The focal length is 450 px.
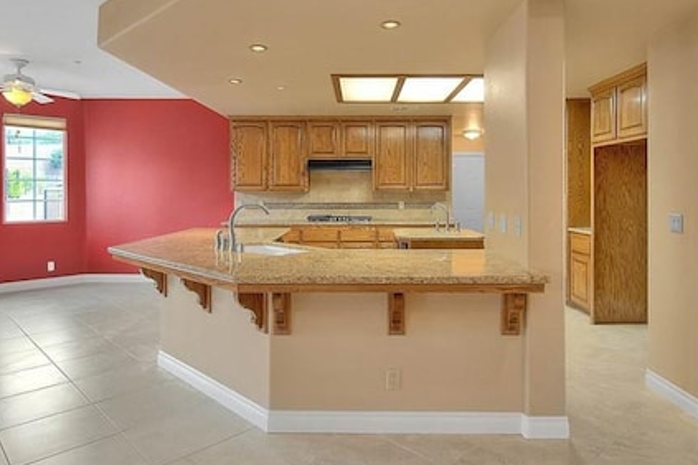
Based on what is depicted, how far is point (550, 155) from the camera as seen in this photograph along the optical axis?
234 cm

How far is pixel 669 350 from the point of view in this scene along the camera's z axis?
2.93m

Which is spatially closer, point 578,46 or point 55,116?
point 578,46

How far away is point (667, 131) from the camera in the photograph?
279 centimetres

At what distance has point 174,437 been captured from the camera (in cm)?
257

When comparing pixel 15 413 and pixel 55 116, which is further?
pixel 55 116

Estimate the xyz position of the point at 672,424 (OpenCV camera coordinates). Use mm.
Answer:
(1833, 1072, 2624)

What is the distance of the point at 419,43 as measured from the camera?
2910 mm

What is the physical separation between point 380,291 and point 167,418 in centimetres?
155

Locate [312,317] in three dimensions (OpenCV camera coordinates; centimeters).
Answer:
(-20, 46, 257)

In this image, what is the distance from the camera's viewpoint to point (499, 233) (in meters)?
2.77

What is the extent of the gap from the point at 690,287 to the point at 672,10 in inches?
63.9

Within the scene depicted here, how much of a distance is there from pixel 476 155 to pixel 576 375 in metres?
4.77

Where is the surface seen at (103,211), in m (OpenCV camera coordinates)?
(-3.47, -0.33, 6.53)

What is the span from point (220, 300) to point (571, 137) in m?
4.12

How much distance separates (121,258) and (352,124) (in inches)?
138

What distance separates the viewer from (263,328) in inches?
103

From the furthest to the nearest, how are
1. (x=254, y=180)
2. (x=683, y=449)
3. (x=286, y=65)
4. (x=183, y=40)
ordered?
(x=254, y=180) → (x=286, y=65) → (x=183, y=40) → (x=683, y=449)

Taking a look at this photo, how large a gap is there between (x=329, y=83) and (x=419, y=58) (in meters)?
1.04

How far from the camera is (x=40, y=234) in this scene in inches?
244

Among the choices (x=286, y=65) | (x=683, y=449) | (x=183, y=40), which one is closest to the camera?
(x=683, y=449)

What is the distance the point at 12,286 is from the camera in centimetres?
604

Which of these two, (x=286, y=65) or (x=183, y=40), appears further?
(x=286, y=65)
